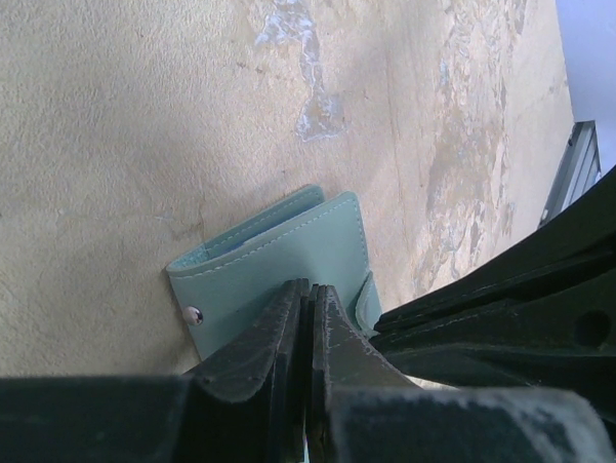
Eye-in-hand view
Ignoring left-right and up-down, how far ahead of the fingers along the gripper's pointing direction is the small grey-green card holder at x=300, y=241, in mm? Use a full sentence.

The gripper's remaining advance to be level with the small grey-green card holder is 16 mm.

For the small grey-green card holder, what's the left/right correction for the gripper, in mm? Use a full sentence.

With respect to the gripper tips, the lateral displacement of the small grey-green card holder is 4 mm to the left.

